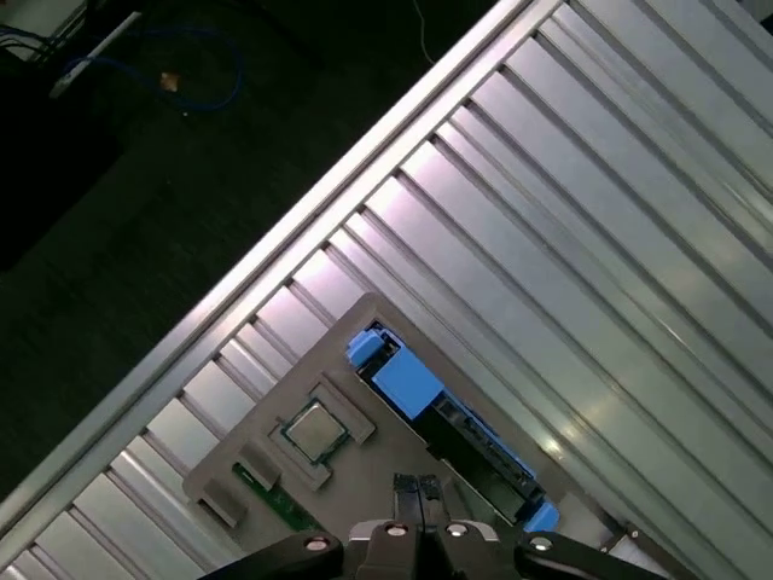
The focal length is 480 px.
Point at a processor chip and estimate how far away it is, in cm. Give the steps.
Pixel: (315, 431)
Edges: (298, 415), (333, 450)
Span in the image = sqrt((333 - 298)**2 + (450 - 415)**2) = 49 px
Actual span ~ 3.6 cm
Distance = focal length * actual span / span in the image = 480 * 3.6 / 49 = 35.3 cm
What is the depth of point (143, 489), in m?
0.360
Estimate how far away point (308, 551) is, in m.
0.101
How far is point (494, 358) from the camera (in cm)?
37.1
